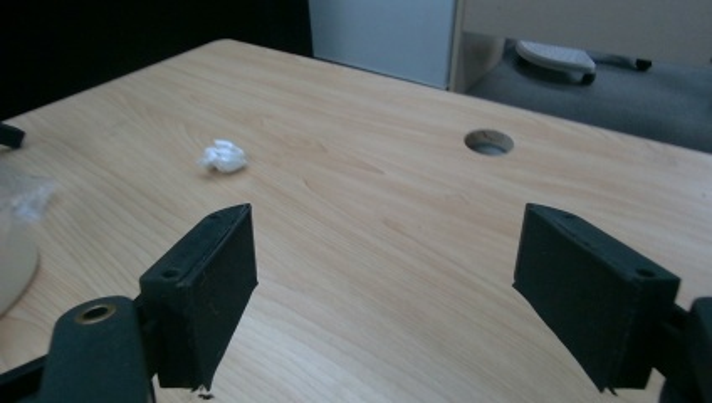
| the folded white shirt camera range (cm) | Not visible |
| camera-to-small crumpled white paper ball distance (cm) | 35.2 |
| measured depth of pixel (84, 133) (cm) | 44.8 |
